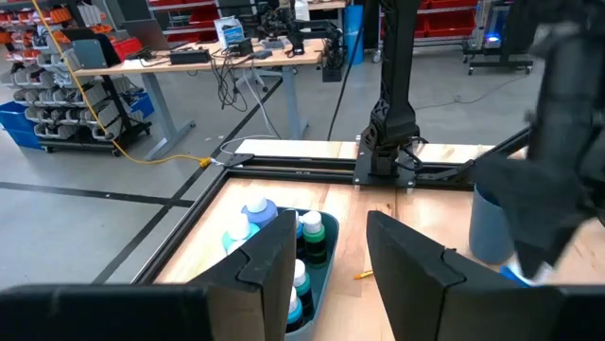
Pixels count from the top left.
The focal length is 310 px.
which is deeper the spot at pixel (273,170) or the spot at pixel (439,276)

The spot at pixel (273,170) is further.

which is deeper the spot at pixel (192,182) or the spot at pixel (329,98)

The spot at pixel (329,98) is further.

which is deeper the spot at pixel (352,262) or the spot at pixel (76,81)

The spot at pixel (76,81) is further.

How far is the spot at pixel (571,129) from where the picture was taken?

Depth: 24.3 centimeters.

